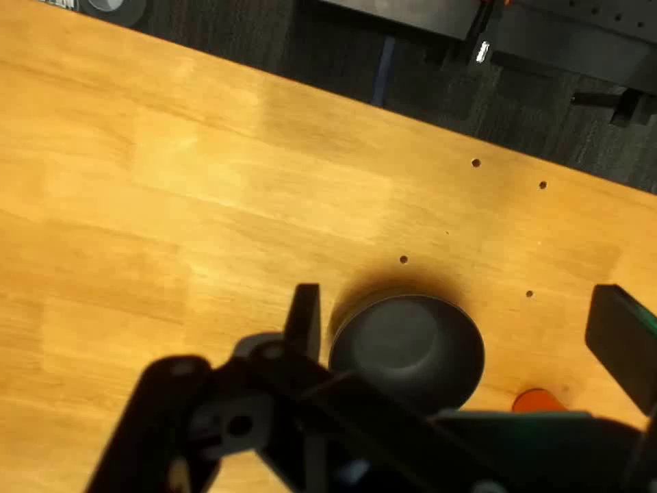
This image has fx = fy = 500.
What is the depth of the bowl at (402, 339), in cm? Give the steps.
Physical size ~ 16.2 cm
Opposite edges: (352, 317), (480, 379)
Apparent size = sqrt((480 - 352)**2 + (379 - 317)**2) = 142 px
Depth = focal length * physical size / apparent size = 500 * 16.2 / 142 = 57.0 cm
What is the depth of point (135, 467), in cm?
8.1
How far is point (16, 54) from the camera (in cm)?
48.2
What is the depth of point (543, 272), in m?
0.59
